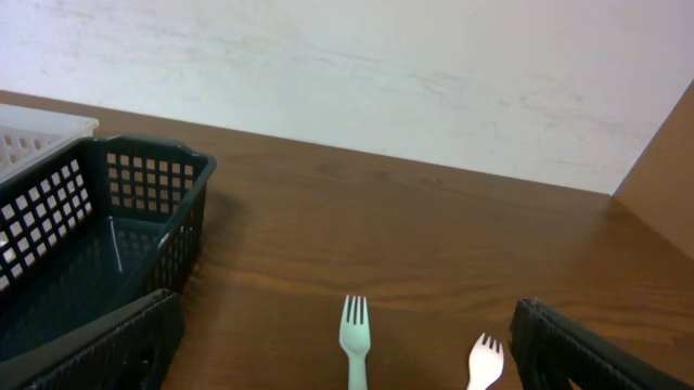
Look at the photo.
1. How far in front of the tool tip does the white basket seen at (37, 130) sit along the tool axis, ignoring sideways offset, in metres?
around 0.256 metres
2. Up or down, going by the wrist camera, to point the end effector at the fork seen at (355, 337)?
down
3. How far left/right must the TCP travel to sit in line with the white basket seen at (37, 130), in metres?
left by 0.297 metres
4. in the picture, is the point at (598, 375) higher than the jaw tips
no
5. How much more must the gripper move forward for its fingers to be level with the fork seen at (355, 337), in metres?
around 0.141 metres
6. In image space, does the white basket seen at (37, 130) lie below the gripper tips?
no
